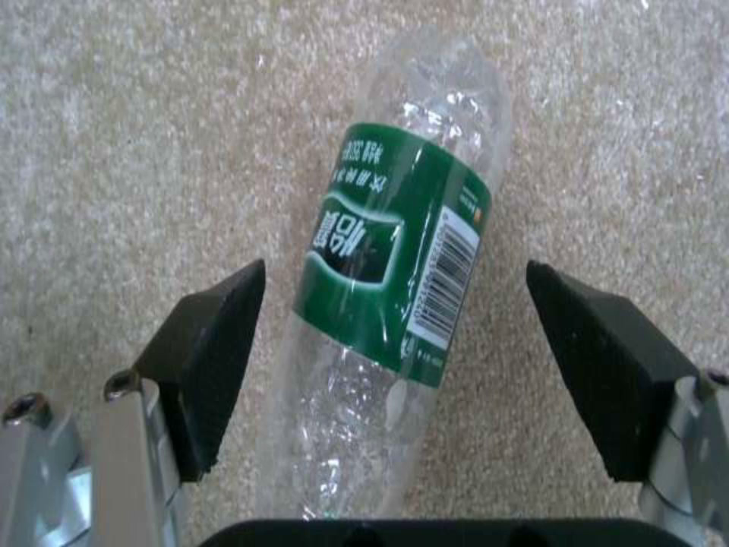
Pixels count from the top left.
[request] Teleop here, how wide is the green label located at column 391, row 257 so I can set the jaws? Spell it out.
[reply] Two inches
